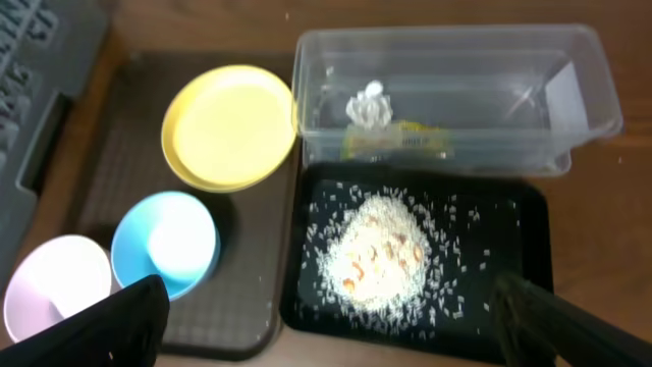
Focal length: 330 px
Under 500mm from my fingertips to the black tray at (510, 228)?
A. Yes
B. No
A
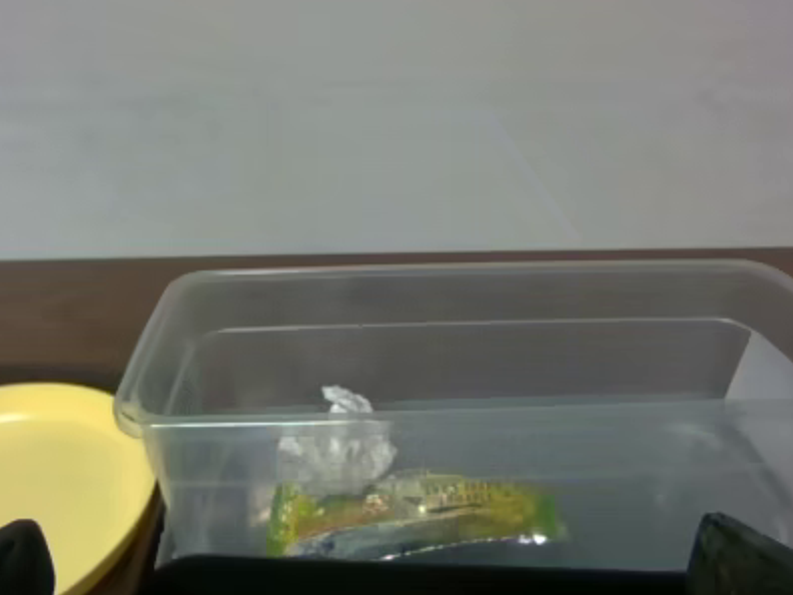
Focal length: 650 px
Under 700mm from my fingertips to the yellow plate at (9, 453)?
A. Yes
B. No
A
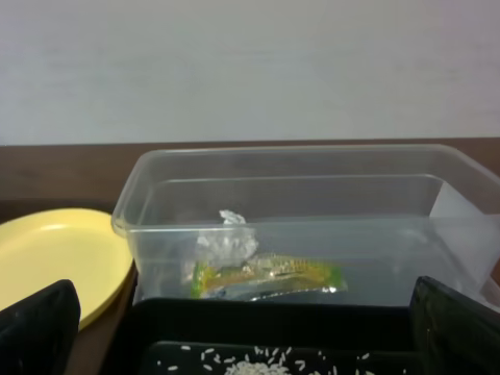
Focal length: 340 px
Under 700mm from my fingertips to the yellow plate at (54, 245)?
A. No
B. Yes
B
